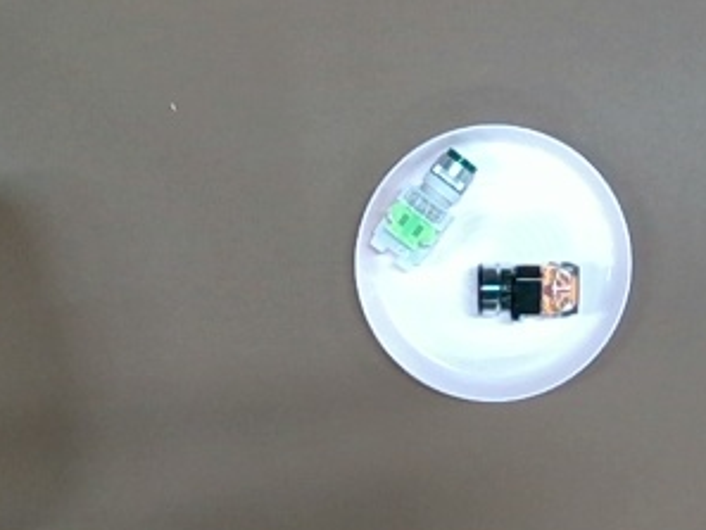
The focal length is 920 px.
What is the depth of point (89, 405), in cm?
65.2
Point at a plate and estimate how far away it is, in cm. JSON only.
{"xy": [540, 207], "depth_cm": 62.5}
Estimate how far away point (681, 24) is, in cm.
61.1
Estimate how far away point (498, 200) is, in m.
0.626
